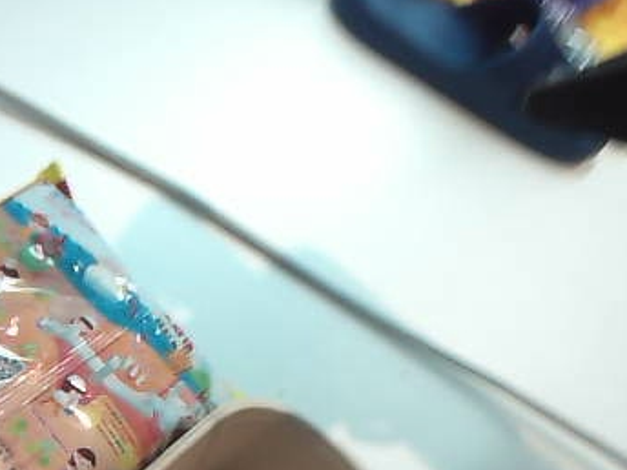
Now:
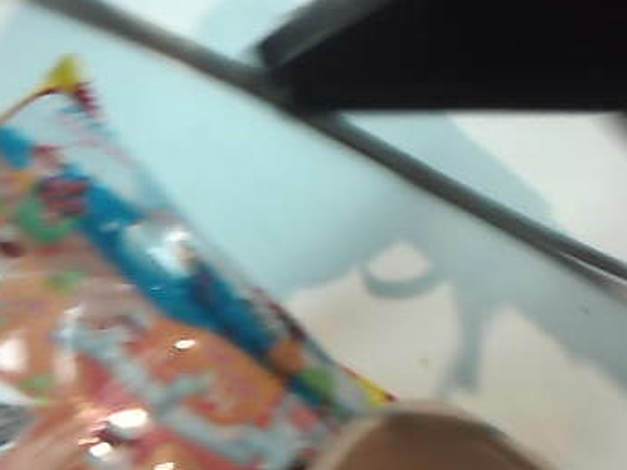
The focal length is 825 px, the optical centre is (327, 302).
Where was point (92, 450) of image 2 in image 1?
[57, 391]
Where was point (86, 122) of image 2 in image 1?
[66, 203]
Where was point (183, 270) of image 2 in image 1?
[120, 296]
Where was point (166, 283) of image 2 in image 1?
[109, 302]
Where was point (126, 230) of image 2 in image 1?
[87, 268]
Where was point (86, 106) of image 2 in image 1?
[66, 194]
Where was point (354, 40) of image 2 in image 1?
moved
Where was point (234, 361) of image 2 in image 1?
[147, 354]
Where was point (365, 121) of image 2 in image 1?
[250, 228]
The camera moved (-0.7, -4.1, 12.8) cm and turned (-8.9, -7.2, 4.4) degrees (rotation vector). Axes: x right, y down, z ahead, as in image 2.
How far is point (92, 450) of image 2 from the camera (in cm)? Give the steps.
Match in image 1: (57, 391)
Lens distortion: small
Without the rotation = (57, 391) rotated by (8.9, 7.2, -4.4) degrees = (172, 277)
Shift in y = 277 - 450 = -173 px
Pixels from centre = 277 - 302 = -25 px
Depth = (focal length * move down - pixels from centre * move ahead) / shift = (825 * (-4.1) - (-25) * 12.8) / (-173) = (-3382.5 - (-320)) / (-173) = -3062.5 / (-173) = 17.7 cm
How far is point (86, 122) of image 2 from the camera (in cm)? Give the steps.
Match in image 1: (66, 203)
Lens distortion: small
Without the rotation = (66, 203) rotated by (8.9, 7.2, -4.4) degrees = (159, 91)
Shift in x = 159 - 86 = 73 px
Pixels from centre = 159 - 327 = -168 px
Depth = (focal length * move right - pixels from centre * move ahead) / shift = (825 * (-0.7) - (-168) * 12.8) / 73 = (-577.5 - (-2150.4)) / 73 = 1572.9 / 73 = 21.5 cm
